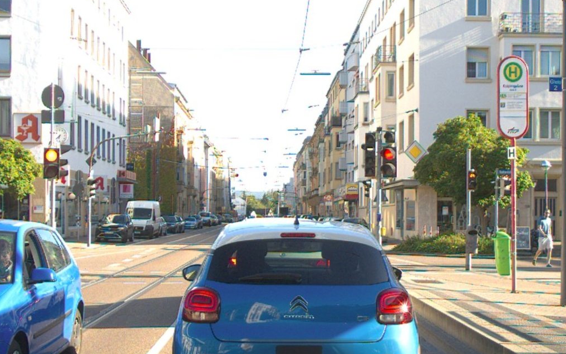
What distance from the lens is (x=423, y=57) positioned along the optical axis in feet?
160

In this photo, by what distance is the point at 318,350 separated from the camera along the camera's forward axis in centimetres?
574

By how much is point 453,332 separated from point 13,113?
4117 cm

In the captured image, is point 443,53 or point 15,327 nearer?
point 15,327

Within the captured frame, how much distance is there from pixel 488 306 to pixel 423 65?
37.7m

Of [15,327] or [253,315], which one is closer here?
[253,315]

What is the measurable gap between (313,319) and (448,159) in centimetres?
3373

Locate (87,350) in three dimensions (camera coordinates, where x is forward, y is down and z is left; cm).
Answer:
(967, 179, 211)

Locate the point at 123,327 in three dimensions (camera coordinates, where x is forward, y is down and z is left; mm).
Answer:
(12362, 1976, 2205)

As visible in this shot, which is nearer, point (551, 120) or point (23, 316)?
point (23, 316)

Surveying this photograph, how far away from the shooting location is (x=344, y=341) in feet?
18.7

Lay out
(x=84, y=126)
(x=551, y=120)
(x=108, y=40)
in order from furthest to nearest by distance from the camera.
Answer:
1. (x=108, y=40)
2. (x=84, y=126)
3. (x=551, y=120)

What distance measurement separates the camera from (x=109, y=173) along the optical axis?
67273 mm

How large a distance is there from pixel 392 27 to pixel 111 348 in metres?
51.4

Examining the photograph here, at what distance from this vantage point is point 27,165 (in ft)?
133

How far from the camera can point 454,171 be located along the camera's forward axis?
3871 cm

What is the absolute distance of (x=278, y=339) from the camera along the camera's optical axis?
5.71m

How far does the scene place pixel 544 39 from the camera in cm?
4807

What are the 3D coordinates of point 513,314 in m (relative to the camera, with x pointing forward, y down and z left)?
(11.09, 1.63, -2.87)

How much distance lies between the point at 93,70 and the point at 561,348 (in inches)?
2204

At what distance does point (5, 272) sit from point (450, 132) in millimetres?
34810

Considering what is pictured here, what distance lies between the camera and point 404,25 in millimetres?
56040

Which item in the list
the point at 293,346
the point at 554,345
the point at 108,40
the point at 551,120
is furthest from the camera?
the point at 108,40
